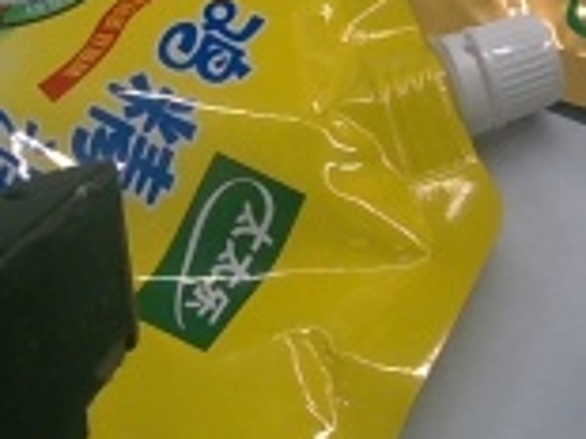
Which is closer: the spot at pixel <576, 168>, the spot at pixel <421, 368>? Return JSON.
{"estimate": "spot at pixel <421, 368>"}

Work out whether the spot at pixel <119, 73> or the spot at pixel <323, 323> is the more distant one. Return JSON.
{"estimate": "spot at pixel <119, 73>"}

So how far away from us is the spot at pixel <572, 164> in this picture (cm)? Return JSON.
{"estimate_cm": 16.2}

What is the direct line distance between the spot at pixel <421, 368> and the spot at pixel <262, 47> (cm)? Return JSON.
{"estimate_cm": 7.1}

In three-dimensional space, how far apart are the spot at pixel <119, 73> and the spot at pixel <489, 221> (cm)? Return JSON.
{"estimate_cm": 7.8}

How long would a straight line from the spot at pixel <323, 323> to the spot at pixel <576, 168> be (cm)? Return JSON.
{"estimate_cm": 6.2}

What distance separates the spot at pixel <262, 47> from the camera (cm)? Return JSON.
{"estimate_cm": 16.6}

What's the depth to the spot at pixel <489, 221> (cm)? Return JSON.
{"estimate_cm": 14.6}

